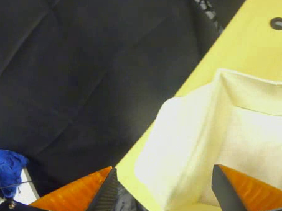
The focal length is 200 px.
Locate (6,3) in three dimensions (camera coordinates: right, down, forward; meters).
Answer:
(-0.429, -0.341, 0.448)

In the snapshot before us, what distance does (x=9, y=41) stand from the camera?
525 millimetres

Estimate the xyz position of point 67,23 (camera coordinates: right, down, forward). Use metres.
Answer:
(-0.254, -0.308, 0.601)

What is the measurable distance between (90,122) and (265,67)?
0.72 metres

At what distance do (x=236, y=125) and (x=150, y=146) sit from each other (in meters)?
0.21

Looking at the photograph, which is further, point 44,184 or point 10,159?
point 44,184

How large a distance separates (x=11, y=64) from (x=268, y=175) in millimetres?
775

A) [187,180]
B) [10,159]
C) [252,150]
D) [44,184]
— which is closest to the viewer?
[187,180]

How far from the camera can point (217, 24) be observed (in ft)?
3.31

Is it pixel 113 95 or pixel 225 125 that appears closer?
pixel 225 125

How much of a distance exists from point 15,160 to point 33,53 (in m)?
0.52

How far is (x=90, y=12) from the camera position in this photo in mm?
617

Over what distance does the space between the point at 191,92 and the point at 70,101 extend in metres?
0.49

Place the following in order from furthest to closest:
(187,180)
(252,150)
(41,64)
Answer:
(41,64) > (252,150) > (187,180)

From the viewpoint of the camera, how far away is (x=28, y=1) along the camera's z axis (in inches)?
19.27

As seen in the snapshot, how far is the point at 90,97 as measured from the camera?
80.9cm

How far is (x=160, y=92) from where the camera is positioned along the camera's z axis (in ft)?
3.31

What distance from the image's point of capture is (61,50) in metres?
0.65

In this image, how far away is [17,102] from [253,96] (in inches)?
28.50

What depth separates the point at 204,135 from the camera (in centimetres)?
28.3

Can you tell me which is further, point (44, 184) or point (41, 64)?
point (44, 184)

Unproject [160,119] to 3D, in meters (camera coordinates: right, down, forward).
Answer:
(0.049, 0.041, 0.511)

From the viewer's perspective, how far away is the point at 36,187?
727 millimetres
